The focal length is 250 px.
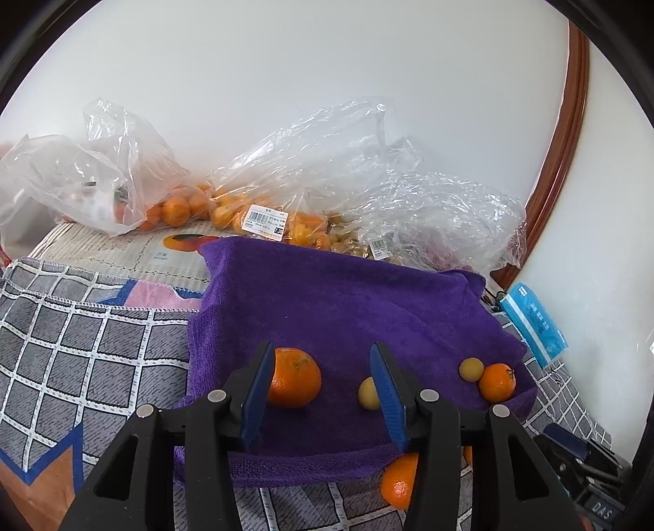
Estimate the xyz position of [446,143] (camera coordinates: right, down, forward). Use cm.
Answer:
(23.3, -26.5, 37.8)

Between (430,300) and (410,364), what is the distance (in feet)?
0.432

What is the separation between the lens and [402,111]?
332 mm

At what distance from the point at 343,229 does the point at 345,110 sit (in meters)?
0.161

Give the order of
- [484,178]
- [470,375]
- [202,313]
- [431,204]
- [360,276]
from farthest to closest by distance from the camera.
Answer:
[484,178] → [431,204] → [360,276] → [470,375] → [202,313]

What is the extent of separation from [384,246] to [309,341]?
183 mm

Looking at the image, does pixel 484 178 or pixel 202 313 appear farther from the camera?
pixel 484 178

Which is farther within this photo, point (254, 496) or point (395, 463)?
point (395, 463)

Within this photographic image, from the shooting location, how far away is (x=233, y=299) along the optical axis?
0.596 feet

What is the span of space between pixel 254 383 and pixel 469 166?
1.773 ft

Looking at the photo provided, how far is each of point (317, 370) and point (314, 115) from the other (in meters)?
0.282

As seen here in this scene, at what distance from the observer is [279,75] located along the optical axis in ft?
0.881

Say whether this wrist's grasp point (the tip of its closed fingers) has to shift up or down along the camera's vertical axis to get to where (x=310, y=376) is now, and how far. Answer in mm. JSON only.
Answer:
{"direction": "down", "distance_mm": 23}

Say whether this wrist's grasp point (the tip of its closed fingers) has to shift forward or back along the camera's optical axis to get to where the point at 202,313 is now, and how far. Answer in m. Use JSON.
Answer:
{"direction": "forward", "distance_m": 0.021}

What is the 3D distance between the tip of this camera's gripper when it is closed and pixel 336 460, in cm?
6.0

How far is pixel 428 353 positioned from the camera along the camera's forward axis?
23.9 cm

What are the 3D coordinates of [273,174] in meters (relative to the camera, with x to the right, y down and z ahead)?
(-0.063, -0.142, 0.297)

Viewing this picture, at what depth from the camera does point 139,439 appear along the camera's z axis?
0.048m

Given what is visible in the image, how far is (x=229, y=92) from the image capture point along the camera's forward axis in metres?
0.269

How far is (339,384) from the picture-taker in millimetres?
182

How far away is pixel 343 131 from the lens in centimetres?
28.0

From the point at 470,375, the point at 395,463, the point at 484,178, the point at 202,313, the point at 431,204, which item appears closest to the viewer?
the point at 395,463

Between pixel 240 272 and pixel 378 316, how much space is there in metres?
0.149

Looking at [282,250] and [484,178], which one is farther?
[484,178]

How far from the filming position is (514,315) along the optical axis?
351 mm

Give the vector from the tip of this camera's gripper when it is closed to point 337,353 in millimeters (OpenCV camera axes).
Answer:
(12, 23, 76)

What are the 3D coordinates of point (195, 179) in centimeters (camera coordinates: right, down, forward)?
(-19.4, -16.0, 32.3)
